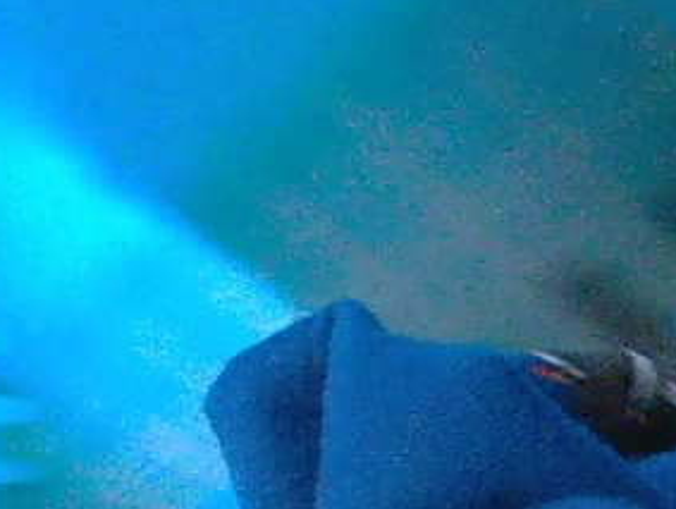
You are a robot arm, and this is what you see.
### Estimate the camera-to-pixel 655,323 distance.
about 31.9 cm

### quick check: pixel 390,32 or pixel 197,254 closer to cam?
pixel 390,32

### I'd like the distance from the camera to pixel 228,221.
about 29.7 cm

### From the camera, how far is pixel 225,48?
about 26.3 cm

